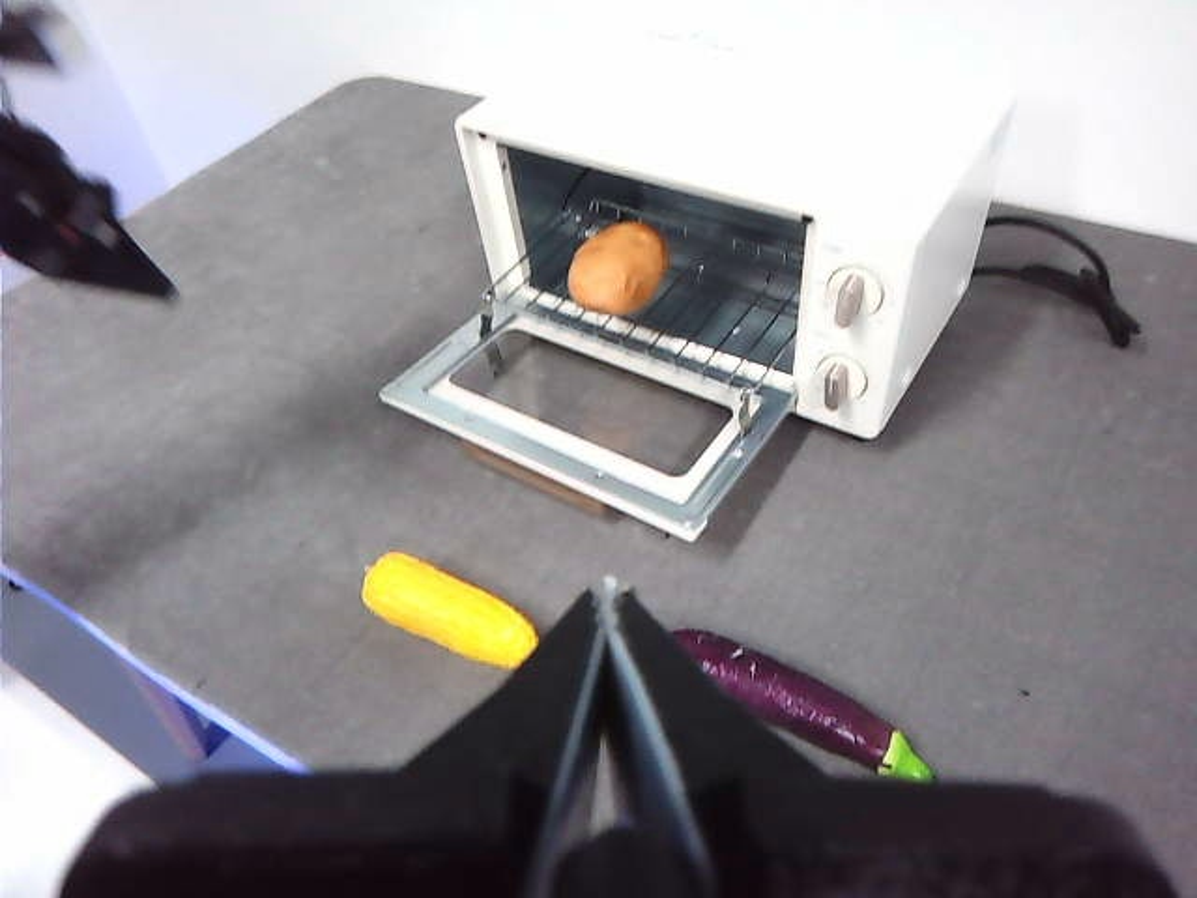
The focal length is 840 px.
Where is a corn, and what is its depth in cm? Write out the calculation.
Pixel: (408, 593)
Endpoints: (435, 642), (464, 582)
Apparent span = sqrt((464 - 435)^2 + (642 - 582)^2) = 67 px
Actual span ≈ 4.2 cm
Depth = focal length * actual span / apparent span = 840 * 4.2 / 67 = 52.7 cm
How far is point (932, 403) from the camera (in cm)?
68.3
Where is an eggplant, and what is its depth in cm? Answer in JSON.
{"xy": [778, 693], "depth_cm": 48.9}
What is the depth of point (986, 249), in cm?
81.7
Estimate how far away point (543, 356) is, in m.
0.753
